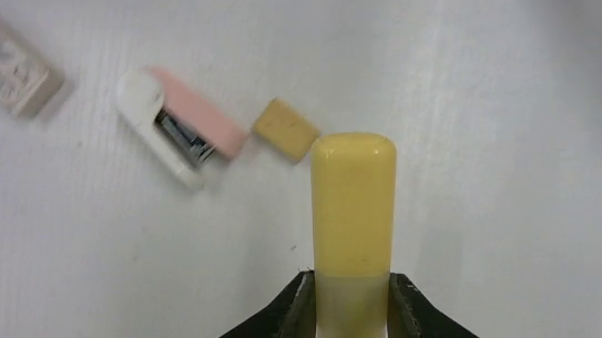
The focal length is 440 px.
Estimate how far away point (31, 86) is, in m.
0.225
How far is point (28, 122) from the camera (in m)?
0.239
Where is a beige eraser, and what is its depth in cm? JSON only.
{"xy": [279, 125], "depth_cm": 23.8}
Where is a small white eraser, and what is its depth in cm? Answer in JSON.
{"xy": [30, 81], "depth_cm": 22.5}
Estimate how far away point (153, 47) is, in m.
0.242
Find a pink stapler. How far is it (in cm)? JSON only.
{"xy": [181, 125], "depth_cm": 22.5}
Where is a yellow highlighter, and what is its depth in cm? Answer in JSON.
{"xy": [353, 166], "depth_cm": 11.6}
